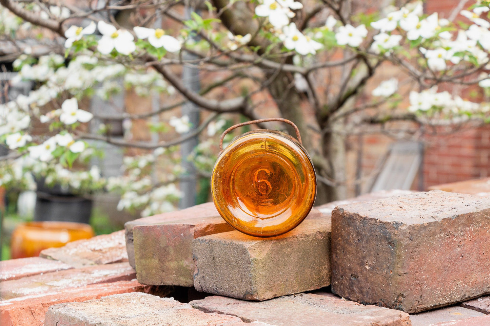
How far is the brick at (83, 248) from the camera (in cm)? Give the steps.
Opposite edges: (39, 255), (125, 245)
Physical span: about 9.8 cm
Span in pixels = sqrt((125 - 39)^2 + (255 - 245)^2) = 87 px
Focal length: about 1370 px
Distance from the camera = focal length * physical span / span in pixels = 1370 * 9.8 / 87 = 154.3 cm
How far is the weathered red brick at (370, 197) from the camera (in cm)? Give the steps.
Opposite edges: (320, 212), (407, 190)
Physical span: about 10.3 cm
Span in pixels = sqrt((407 - 320)^2 + (212 - 190)^2) = 90 px
Distance from the camera = focal length * physical span / span in pixels = 1370 * 10.3 / 90 = 156.8 cm
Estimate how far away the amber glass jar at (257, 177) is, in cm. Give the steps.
Opposite edges: (263, 119), (263, 236)
Physical span: about 11.1 cm
Span in pixels = 236 - 119 = 117 px
Distance from the camera = focal length * physical span / span in pixels = 1370 * 11.1 / 117 = 130.0 cm
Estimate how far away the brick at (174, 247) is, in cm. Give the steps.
Opposite edges: (133, 239), (234, 229)
Physical span: about 10.0 cm
Span in pixels = sqrt((234 - 133)^2 + (239 - 229)^2) = 101 px
Distance from the camera = focal length * physical span / span in pixels = 1370 * 10.0 / 101 = 135.6 cm
